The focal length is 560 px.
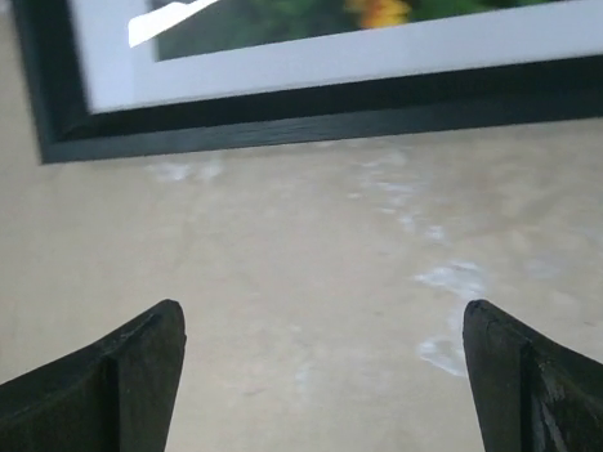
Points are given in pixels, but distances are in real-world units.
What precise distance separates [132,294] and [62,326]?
0.06m

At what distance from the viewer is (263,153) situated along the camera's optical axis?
0.28m

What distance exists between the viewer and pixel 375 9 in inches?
9.50

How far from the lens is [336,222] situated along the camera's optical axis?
27.4 centimetres

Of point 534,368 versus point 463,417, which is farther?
point 463,417

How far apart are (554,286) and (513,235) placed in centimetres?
2.9

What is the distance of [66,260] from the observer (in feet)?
1.12

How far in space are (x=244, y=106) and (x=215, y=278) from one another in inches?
3.71

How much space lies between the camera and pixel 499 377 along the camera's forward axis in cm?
11.6

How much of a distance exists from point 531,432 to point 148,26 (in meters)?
0.26

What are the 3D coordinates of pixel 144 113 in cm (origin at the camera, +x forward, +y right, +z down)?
(29.2, -7.9, -5.7)

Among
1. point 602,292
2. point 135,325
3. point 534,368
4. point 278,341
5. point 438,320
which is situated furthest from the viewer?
point 278,341

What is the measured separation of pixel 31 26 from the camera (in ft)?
0.97

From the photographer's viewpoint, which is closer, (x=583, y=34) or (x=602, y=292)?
(x=583, y=34)

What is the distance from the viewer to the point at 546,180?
0.23 meters

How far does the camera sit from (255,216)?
0.950 feet

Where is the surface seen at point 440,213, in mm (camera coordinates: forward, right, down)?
(255, 64, -6)

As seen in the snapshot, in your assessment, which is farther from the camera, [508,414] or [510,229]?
[510,229]

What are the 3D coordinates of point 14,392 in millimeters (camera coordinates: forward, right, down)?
(87, -44, 26)

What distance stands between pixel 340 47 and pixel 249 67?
0.04m

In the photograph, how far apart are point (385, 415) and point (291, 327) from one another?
2.64 inches

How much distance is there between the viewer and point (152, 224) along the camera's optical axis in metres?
0.31

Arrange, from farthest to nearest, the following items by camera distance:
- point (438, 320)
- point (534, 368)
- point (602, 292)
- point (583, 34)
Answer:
point (438, 320)
point (602, 292)
point (583, 34)
point (534, 368)
